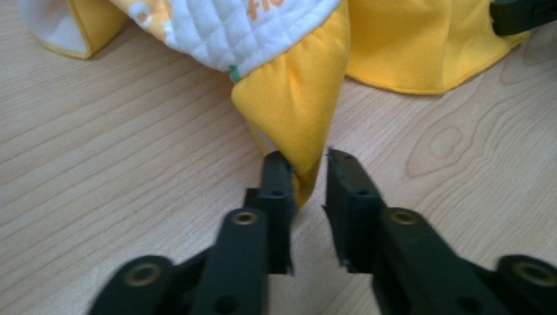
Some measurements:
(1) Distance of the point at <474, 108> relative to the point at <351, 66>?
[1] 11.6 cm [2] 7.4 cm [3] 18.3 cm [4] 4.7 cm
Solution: [2] 7.4 cm
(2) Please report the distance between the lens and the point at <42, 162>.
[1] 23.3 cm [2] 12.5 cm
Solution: [2] 12.5 cm
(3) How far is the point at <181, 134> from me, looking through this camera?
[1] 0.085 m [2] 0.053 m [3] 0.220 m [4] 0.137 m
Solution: [4] 0.137 m
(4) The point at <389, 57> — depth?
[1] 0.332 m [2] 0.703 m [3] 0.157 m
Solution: [3] 0.157 m
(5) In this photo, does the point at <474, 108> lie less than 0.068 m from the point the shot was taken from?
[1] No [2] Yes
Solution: [1] No
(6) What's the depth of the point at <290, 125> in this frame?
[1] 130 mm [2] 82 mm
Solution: [2] 82 mm
